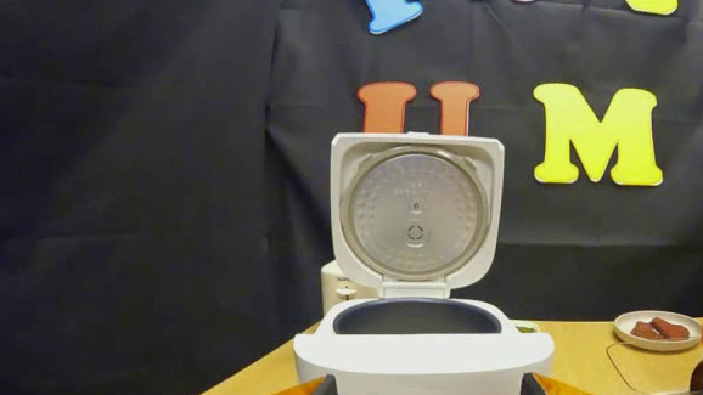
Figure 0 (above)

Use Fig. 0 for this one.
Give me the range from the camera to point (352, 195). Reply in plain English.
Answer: Looks like 19.3 inches.
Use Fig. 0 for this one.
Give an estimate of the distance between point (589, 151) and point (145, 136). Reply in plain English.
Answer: Roughly 39.6 inches in a straight line.
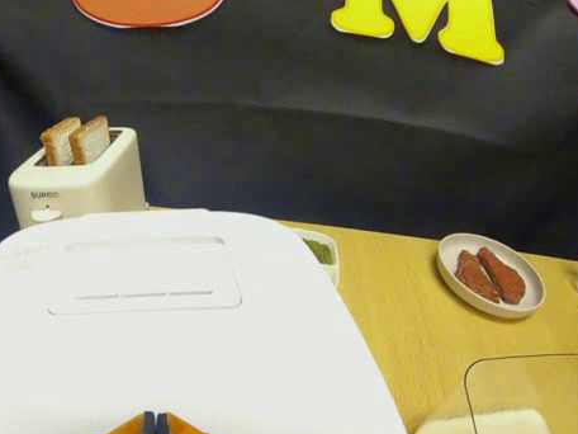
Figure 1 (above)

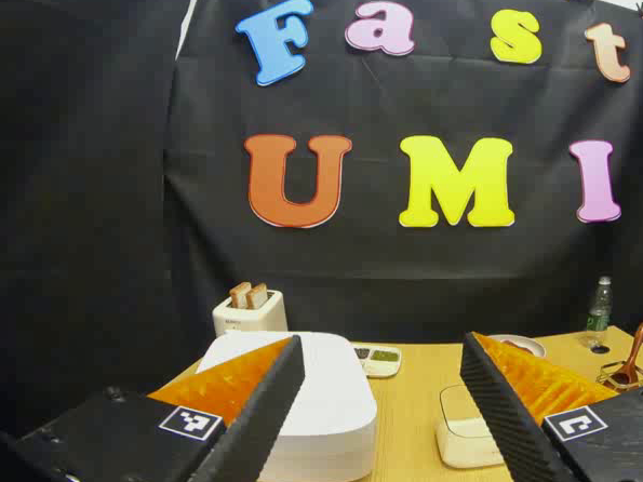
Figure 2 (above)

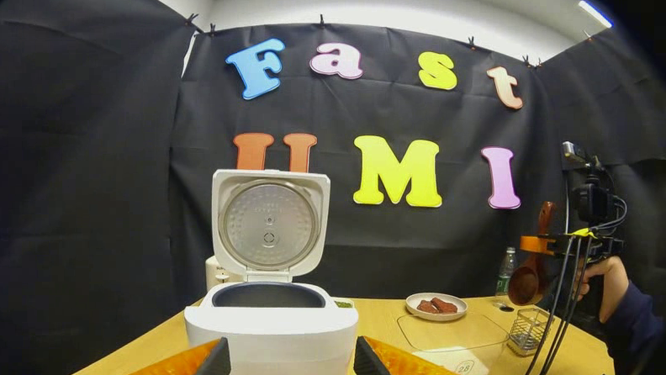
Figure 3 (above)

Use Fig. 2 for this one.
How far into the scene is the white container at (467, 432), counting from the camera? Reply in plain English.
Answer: 17.4 inches or so.
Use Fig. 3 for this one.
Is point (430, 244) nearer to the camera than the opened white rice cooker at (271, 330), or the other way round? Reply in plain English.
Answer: Looks like the opened white rice cooker at (271, 330).
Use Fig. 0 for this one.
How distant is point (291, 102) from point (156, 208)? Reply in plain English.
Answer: Roughly 18.0 inches.
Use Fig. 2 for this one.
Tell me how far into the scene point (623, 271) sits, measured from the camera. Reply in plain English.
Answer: I'd say 29.8 inches.
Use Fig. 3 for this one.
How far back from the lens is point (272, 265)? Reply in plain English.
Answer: Estimated at 19.7 inches.
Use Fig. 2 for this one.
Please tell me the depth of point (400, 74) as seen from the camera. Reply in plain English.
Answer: Roughly 32.7 inches from the viewpoint.
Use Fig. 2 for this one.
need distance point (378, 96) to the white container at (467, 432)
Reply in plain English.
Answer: Around 35.9 inches.
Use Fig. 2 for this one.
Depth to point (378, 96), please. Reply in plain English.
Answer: Close to 33.7 inches.
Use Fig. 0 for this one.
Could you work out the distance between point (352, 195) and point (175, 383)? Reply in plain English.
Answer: Looks like 28.4 inches.
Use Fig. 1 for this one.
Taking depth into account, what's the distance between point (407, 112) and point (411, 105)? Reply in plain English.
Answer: About 0.6 inches.
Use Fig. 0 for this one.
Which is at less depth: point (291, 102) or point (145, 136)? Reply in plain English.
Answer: Point (145, 136) is nearer.
